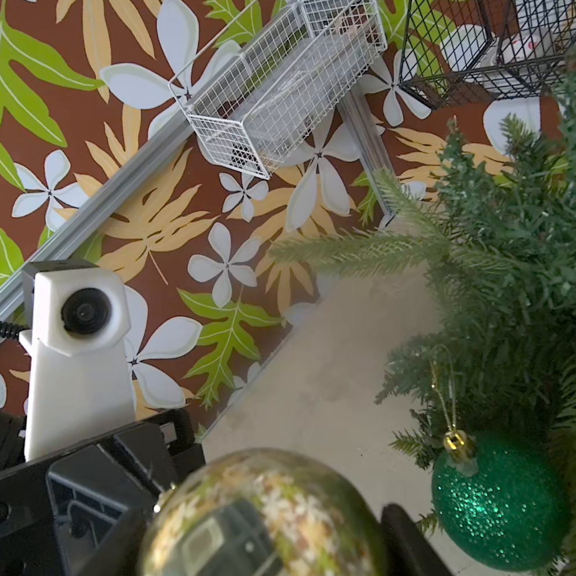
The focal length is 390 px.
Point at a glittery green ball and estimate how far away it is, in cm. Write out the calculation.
Location: (503, 510)
Edges: (448, 535), (557, 473)
Size in pixels = √((557 − 448)² + (535 − 473)²) = 125 px
True size ≈ 5.5 cm
Depth = focal length × true size ÷ size in pixels = 390 × 5.5 ÷ 125 = 17.2 cm
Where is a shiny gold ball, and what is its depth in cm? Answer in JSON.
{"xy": [265, 563], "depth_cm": 6.5}
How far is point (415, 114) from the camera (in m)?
0.671
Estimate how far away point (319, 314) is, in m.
0.768
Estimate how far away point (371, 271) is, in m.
0.230
